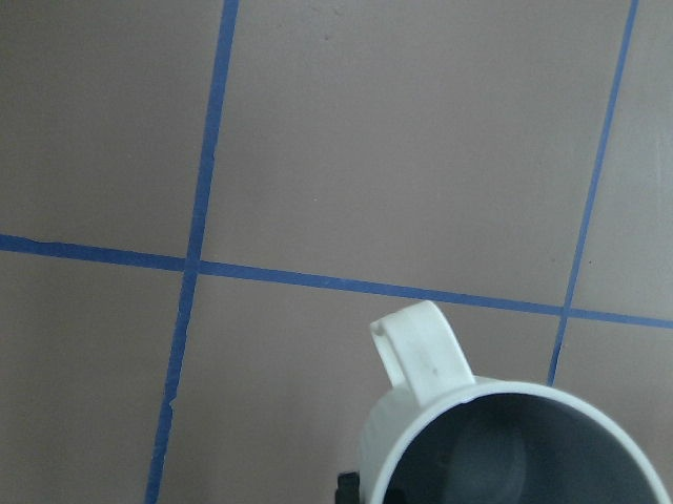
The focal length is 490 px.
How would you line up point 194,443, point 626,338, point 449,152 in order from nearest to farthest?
1. point 194,443
2. point 449,152
3. point 626,338

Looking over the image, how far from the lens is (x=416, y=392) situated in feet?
0.46

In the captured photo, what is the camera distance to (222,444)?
14.95 inches

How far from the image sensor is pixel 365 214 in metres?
0.41

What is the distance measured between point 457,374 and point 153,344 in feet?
0.87

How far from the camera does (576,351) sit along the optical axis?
1.764ft

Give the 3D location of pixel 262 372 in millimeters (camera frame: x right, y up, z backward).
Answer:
(-59, -93, -386)

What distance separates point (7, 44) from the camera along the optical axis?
28.9 cm

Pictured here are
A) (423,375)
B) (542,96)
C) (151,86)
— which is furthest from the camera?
(542,96)

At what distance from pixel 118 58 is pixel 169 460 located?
285 mm

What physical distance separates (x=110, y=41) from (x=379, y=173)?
21.4 centimetres

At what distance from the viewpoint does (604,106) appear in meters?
0.51

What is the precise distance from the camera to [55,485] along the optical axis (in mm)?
332

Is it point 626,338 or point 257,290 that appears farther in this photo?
point 626,338

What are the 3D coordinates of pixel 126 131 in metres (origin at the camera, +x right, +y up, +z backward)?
(-0.139, 0.081, -0.322)

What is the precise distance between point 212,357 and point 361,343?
12.6 cm

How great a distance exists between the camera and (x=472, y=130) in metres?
0.44

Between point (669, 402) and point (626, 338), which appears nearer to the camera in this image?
point (626, 338)

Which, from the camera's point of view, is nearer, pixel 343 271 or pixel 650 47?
pixel 343 271

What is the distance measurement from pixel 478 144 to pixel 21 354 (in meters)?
0.39

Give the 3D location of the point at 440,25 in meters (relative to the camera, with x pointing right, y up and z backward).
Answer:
(0.087, 0.193, -0.411)

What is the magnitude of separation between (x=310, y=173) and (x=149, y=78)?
0.426ft

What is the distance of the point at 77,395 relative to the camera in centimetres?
33.1
